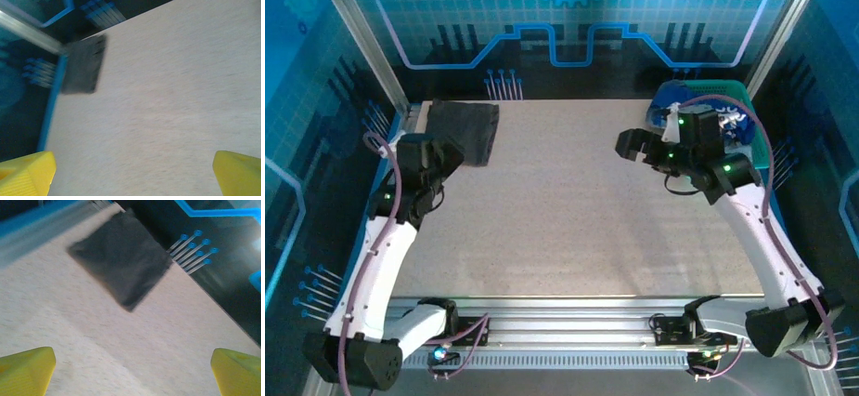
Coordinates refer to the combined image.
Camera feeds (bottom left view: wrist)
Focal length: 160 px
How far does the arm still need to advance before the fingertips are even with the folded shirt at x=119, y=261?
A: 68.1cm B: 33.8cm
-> B: 33.8cm
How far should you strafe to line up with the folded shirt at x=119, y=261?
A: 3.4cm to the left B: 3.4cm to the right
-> A: 3.4cm to the left
